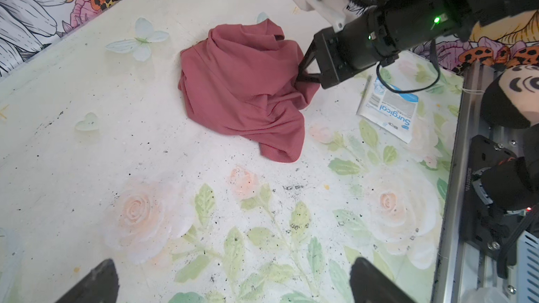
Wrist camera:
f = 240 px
Q1. How much distance separates the camera from the cloth at pixel [245, 97]? I need it in inches. Reply in plain English.
A1. From the look of it, the cloth at pixel [245, 97] is 14.6 in from the camera.

Q2. In the real world, how wide is the cloth at pixel [245, 97]? I need it in inches. Reply in plain English.
A2. The cloth at pixel [245, 97] has a width of 8.9 in.

